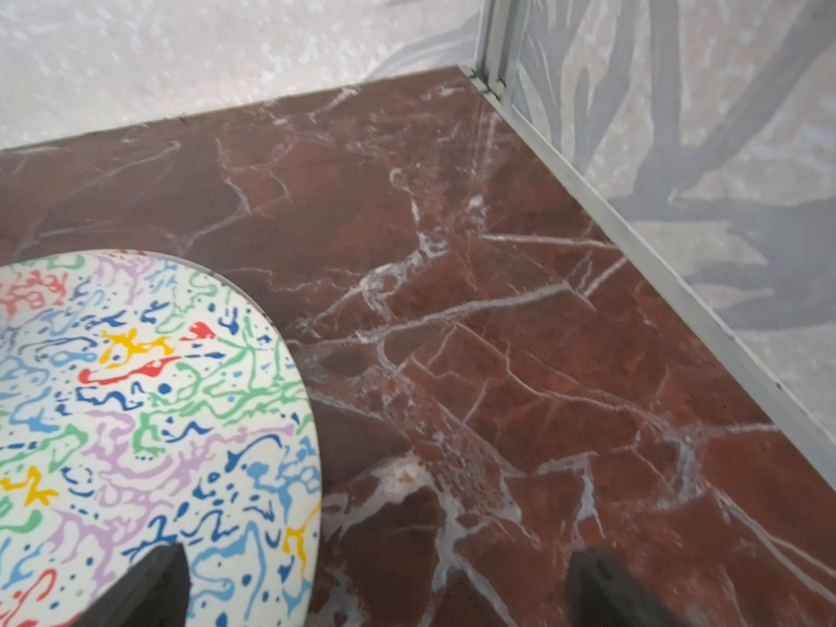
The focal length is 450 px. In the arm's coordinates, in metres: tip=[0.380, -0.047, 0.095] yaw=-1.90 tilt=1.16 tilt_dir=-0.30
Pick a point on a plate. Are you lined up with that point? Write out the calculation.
Plate: pixel (30, 448)
Spot straight below the gripper: (389, 626)
Offset right in the picture ≈ -0.140 m
Offset up in the picture ≈ 0.049 m
Picture right, in the arm's axes = (cos(yaw), sin(yaw)) = (cos(-1.90), sin(-1.90)) = (-0.323, -0.946)
Picture up, in the arm's axes = (-sin(yaw), cos(yaw)) = (0.946, -0.323)
Move = offset right · picture right + offset up · picture up = -0.140 · (-0.323, -0.946) + 0.049 · (0.946, -0.323) = (0.092, 0.117) m
New position = tip + move = (0.380, -0.047) + (0.092, 0.117) = (0.472, 0.070) m
Length of the move = √(0.092² + 0.117²) = 0.149 m
Lined up (within 0.02 m)? 0.149 ≥ 0.02, so no
